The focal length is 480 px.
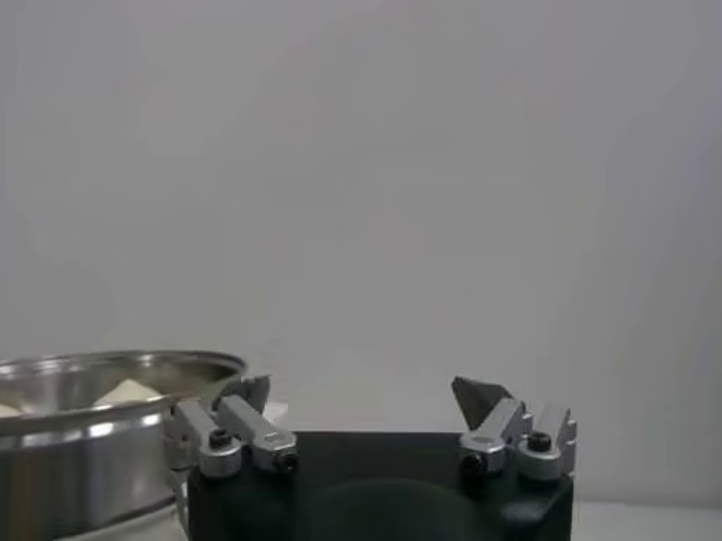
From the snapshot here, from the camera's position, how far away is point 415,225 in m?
0.659

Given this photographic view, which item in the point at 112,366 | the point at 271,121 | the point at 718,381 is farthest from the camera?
the point at 271,121

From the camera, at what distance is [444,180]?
65.3 cm

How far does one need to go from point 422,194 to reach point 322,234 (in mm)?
151

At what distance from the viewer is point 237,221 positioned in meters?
0.722

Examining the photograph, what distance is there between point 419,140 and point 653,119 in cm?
28.9

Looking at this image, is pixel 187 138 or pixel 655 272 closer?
pixel 655 272

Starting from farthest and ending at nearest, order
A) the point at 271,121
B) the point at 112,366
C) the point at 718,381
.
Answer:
the point at 271,121 > the point at 718,381 > the point at 112,366

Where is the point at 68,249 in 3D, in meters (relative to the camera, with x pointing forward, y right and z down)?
(0.797, -0.500, -0.036)

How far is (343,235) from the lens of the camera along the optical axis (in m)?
0.682

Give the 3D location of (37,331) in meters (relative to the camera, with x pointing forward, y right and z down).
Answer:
(0.806, -0.562, 0.106)

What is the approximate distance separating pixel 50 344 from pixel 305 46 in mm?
649

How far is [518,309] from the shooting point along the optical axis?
0.631 meters

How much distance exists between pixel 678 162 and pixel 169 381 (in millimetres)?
648

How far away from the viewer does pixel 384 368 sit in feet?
2.192

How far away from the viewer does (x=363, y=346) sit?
2.203 feet

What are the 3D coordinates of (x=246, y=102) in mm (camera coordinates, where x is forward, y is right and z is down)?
(724, -175, -255)

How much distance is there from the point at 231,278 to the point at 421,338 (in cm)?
29.6

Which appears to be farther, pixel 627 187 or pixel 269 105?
pixel 269 105

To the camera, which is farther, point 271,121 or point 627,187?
point 271,121

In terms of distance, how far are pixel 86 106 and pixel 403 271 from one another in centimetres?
60.9

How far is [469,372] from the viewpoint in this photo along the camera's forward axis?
645 mm

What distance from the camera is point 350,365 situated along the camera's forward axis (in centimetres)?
67.8
